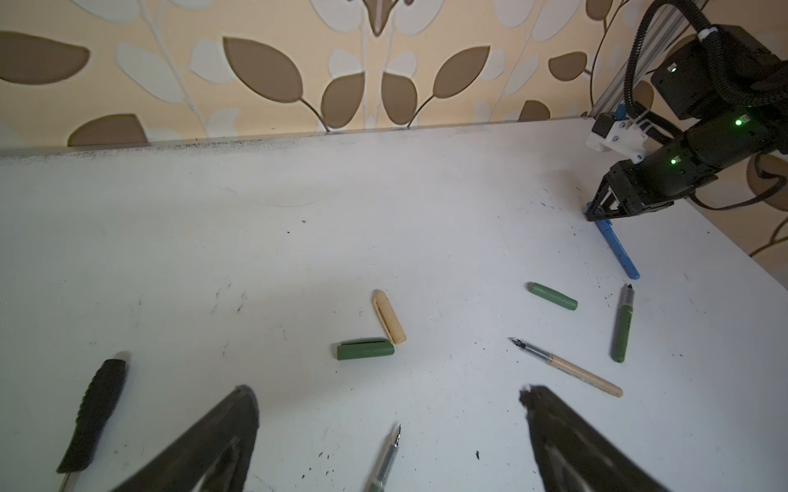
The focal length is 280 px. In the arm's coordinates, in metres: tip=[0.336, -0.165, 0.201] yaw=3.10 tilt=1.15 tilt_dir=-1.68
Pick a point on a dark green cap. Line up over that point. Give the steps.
Dark green cap: pixel (365, 349)
Where the gripper would land: (355, 452)
Offset right in the image ≈ 0.003 m
Offset up in the image ≈ 0.079 m
Image right, in the arm's axes = (cos(yaw), sin(yaw)) = (cos(3.10), sin(3.10)) = (-0.999, 0.042)
Image up, in the arm's axes = (-sin(yaw), cos(yaw)) = (-0.042, -0.999)
Move = offset right * image right + offset up * image up = 0.003 * (-0.999, 0.042) + 0.079 * (-0.042, -0.999) = (-0.006, -0.079) m
New position = tip + move = (0.336, -0.165) + (-0.006, -0.079) = (0.330, -0.244) m
Distance to move = sqrt((-0.006)^2 + (-0.079)^2) = 0.079 m
Already lined up (within 0.02 m)? 0.079 >= 0.02, so no
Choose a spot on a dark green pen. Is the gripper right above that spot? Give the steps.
Dark green pen: pixel (386, 456)
Where the gripper would land: (355, 452)
Offset right in the image ≈ 0.026 m
Offset up in the image ≈ -0.003 m
Image right, in the arm's axes = (cos(yaw), sin(yaw)) = (cos(3.10), sin(3.10)) = (-0.999, 0.042)
Image up, in the arm's axes = (-sin(yaw), cos(yaw)) = (-0.042, -0.999)
Move = offset right * image right + offset up * image up = 0.026 * (-0.999, 0.042) + (-0.003) * (-0.042, -0.999) = (-0.026, 0.004) m
New position = tip + move = (0.336, -0.165) + (-0.026, 0.004) = (0.310, -0.161) m
Distance to move = sqrt((-0.026)^2 + 0.004^2) = 0.026 m
Lined up (within 0.02 m)? 0.026 >= 0.02, so no
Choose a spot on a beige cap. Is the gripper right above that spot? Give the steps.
Beige cap: pixel (388, 317)
Where the gripper would land: (355, 452)
Offset right in the image ≈ 0.026 m
Offset up in the image ≈ 0.113 m
Image right, in the arm's axes = (cos(yaw), sin(yaw)) = (cos(3.10), sin(3.10)) = (-0.999, 0.042)
Image up, in the arm's axes = (-sin(yaw), cos(yaw)) = (-0.042, -0.999)
Move = offset right * image right + offset up * image up = 0.026 * (-0.999, 0.042) + 0.113 * (-0.042, -0.999) = (-0.031, -0.112) m
New position = tip + move = (0.336, -0.165) + (-0.031, -0.112) = (0.305, -0.277) m
Distance to move = sqrt((-0.031)^2 + (-0.112)^2) = 0.116 m
Lined up (within 0.02 m)? 0.116 >= 0.02, so no
